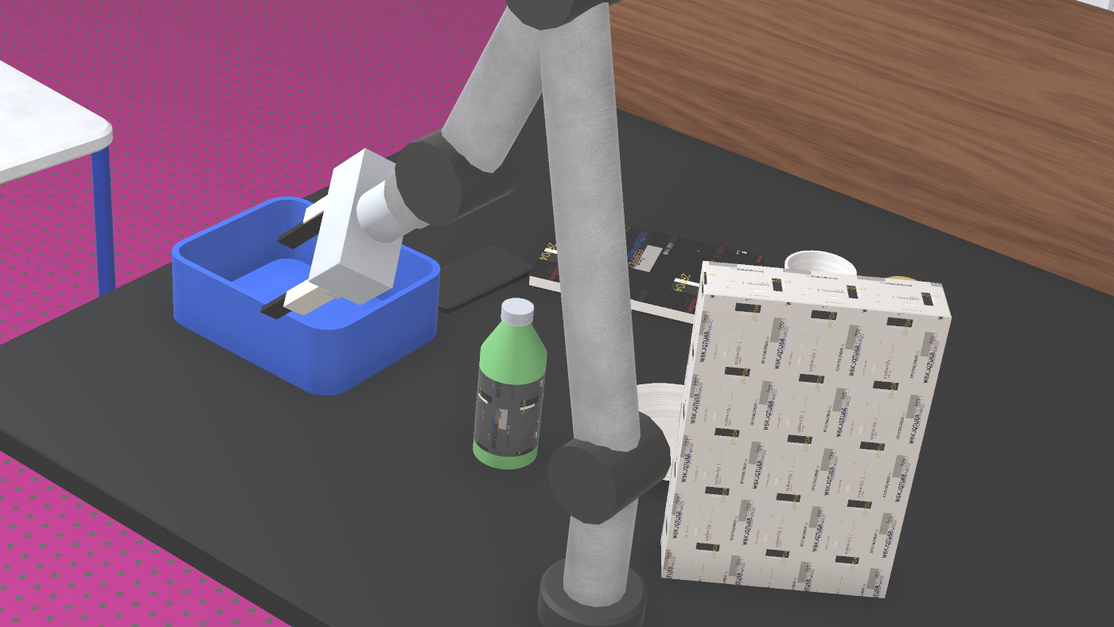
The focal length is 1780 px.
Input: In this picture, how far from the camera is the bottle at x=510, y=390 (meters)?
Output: Around 1.66 m
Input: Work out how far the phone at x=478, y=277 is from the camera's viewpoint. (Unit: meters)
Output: Around 2.00 m
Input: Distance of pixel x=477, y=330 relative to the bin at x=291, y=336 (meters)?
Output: Around 0.23 m
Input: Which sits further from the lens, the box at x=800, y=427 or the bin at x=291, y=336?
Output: The bin
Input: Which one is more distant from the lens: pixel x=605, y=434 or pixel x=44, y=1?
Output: Pixel x=44, y=1
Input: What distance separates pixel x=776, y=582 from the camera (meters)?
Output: Around 1.59 m
